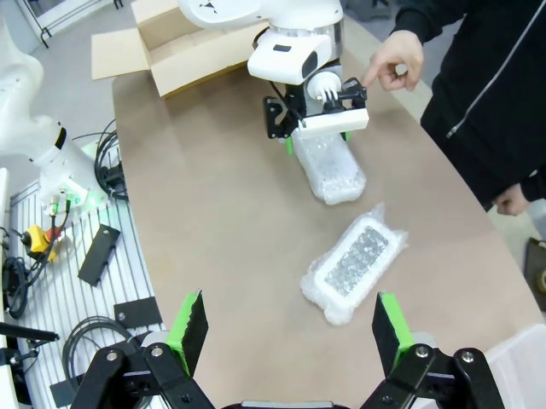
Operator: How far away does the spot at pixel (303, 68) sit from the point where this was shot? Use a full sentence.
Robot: The distance from the camera to the spot at pixel (303, 68) is 0.289 m.
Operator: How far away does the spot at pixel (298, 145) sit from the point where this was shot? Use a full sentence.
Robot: The distance from the camera to the spot at pixel (298, 145) is 0.529 m.
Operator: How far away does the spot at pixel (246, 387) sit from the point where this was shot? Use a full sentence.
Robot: The distance from the camera to the spot at pixel (246, 387) is 0.404 m.
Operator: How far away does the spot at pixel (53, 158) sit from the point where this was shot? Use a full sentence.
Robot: The distance from the camera to the spot at pixel (53, 158) is 0.593 m.
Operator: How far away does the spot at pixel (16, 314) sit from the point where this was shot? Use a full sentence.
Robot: The distance from the camera to the spot at pixel (16, 314) is 0.580 m.
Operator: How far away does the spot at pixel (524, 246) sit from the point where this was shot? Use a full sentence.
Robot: The distance from the camera to the spot at pixel (524, 246) is 1.275 m.
